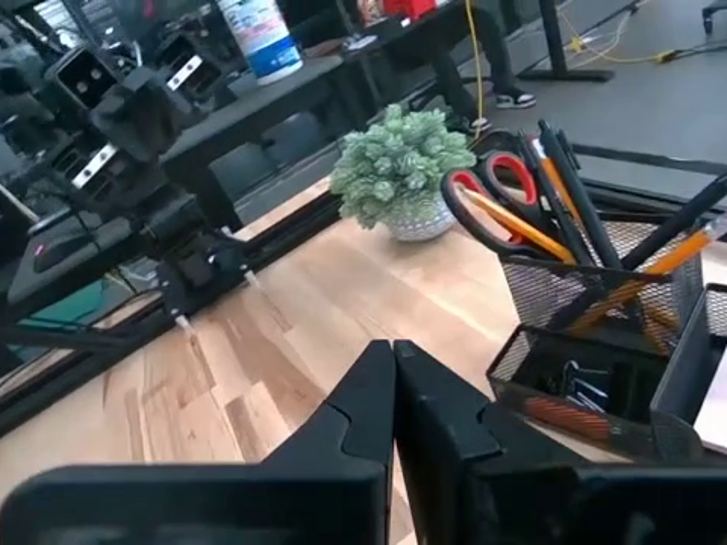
Find the depth of the organizer at x=602, y=327. (in centimeters) A rough figure will do.

31 cm

I'd like the distance from the camera to the spot at pixel x=321, y=430. (in centimeters) A rough figure will do.

7 cm

depth of the spot at pixel x=293, y=389
(in centimeters) A rough figure will do.

45 cm

The spot at pixel x=517, y=73 to the organizer at x=602, y=327, how far? (in centimeters) A rough figure will do.

367 cm

In terms of distance from the camera, by what margin does the spot at pixel x=153, y=121 exceed the spot at pixel x=520, y=229? (in centimeters) A rough figure will do.

12 cm

Give me the range from the camera to the spot at pixel x=517, y=73. (in centimeters) A rough figure will do.

354 cm

How far is the spot at pixel x=695, y=100 from me, looking through this camera? (in centimeters) A rough figure will do.

230 cm

